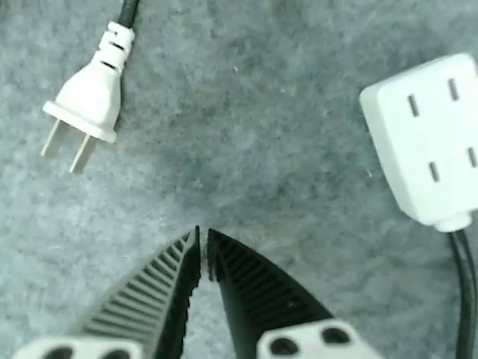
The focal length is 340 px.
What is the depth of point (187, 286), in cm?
10.1
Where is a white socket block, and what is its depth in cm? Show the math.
Location: (429, 157)
Edges: (412, 68), (465, 226)
Size in the image = √((465 − 412)² + (226 − 68)²) = 167 px
Actual size ≈ 5.1 cm
Depth = focal length × actual size ÷ size in the image = 340 × 5.1 ÷ 167 = 10.4 cm
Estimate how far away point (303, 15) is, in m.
0.10
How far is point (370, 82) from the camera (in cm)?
10.9
